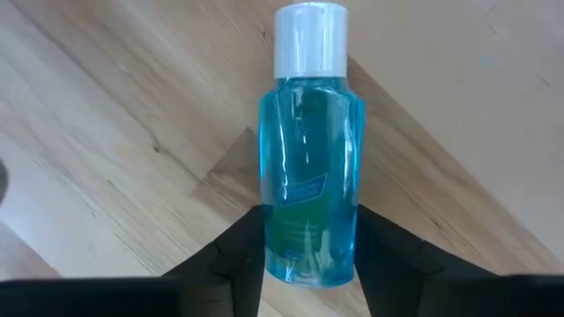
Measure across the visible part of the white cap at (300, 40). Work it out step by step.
Physical size ~ 2.2 cm
Endpoints: (275, 40), (346, 40)
Apparent size = 346 - 275 = 71 px
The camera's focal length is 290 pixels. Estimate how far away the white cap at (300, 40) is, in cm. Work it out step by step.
Distance from the camera = focal length * physical size / apparent size = 290 * 2.2 / 71 = 9.0 cm
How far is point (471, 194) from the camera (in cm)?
9.7
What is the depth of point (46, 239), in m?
0.138
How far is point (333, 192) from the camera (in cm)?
8.7
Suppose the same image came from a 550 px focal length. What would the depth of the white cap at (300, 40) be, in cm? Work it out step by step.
Distance from the camera = focal length * physical size / apparent size = 550 * 2.2 / 71 = 17.0 cm
